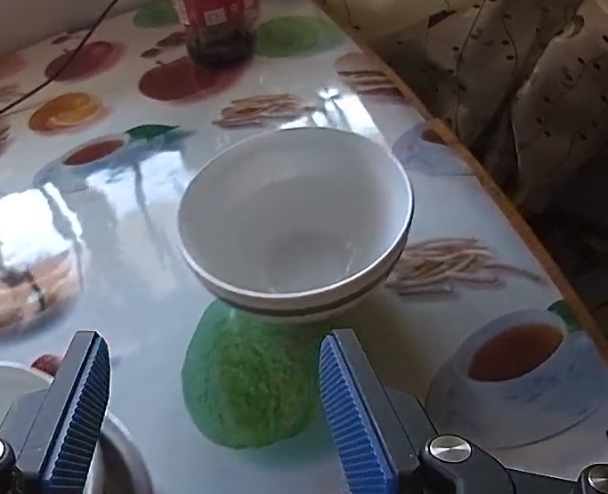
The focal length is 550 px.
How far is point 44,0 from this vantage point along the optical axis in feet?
1.884

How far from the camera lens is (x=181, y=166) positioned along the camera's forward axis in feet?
1.251

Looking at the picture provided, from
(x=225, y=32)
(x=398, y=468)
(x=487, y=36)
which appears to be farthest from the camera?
(x=487, y=36)

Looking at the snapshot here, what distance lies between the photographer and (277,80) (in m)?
0.441

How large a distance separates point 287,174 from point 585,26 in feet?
1.231

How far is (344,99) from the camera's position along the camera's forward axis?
405 millimetres

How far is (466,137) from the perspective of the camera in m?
0.552

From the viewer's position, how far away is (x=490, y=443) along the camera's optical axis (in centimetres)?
22.2

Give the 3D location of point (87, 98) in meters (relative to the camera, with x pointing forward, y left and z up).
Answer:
(0.476, 0.203, 0.141)

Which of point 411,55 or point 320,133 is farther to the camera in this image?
point 411,55

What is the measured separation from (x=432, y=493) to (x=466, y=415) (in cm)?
16.7

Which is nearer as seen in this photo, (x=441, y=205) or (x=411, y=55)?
(x=441, y=205)

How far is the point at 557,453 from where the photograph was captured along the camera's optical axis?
21.2 centimetres

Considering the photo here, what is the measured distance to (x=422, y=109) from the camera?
0.391 metres

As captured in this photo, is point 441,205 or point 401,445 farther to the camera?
point 441,205

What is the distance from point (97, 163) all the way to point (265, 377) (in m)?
0.235

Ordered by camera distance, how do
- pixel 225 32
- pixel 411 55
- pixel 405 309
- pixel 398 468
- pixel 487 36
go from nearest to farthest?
pixel 398 468, pixel 405 309, pixel 225 32, pixel 487 36, pixel 411 55

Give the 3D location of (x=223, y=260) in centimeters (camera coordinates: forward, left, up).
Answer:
(27.0, 4.0, -0.7)

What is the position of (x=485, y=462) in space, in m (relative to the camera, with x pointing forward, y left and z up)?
(0.080, -0.030, -0.035)

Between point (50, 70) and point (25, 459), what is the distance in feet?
1.859

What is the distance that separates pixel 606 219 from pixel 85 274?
590 mm

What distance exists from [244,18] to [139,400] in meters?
0.345

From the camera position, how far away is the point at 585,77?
46.8 cm
